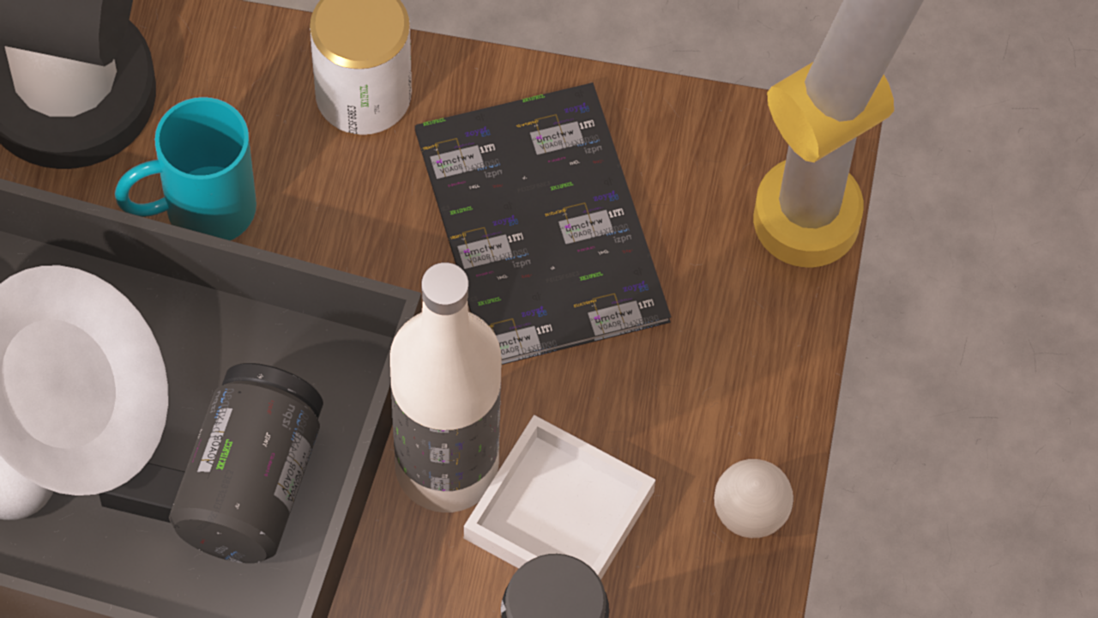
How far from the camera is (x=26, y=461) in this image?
7.622 ft

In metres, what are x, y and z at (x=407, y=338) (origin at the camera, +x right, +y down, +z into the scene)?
(-0.095, 0.020, 2.251)

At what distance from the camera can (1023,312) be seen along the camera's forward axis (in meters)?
3.287

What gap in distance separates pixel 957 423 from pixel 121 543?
3.563ft

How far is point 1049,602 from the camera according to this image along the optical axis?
315.6 centimetres

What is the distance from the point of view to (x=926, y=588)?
315.9cm

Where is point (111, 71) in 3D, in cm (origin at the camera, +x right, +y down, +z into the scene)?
(-33.1, -17.9, 252.2)

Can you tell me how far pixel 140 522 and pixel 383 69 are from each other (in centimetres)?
37.9

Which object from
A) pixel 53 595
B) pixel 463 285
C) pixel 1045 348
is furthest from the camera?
pixel 1045 348

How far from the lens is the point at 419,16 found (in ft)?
11.208

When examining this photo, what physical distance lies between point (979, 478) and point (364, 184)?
903 millimetres

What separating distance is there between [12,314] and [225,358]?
0.189 m

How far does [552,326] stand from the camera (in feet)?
8.152

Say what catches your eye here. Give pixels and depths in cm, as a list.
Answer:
- mug (199, 170): 254.1 cm
- plate (76, 382): 237.8 cm

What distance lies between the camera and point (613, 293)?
98.35 inches

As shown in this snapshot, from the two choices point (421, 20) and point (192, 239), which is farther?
point (421, 20)

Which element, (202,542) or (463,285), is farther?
(202,542)

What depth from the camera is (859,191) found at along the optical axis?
251.5cm
